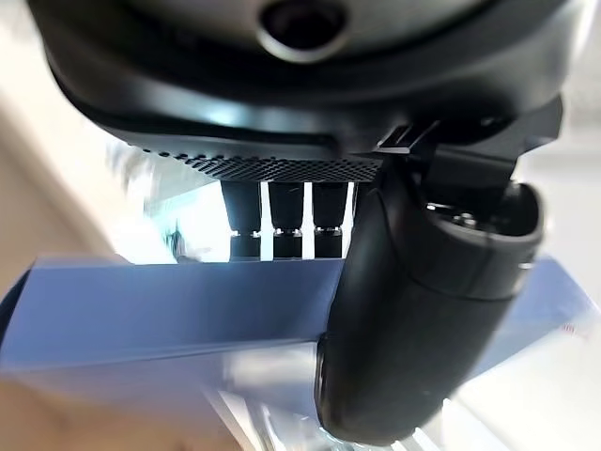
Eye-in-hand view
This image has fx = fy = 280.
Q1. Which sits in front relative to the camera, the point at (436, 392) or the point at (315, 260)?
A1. The point at (436, 392)

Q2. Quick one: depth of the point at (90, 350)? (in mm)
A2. 84 millimeters

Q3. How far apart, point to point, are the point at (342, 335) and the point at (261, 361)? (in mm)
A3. 35 millimeters

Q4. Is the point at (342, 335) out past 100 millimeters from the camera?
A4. Nope

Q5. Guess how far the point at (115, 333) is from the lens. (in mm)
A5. 86 millimeters

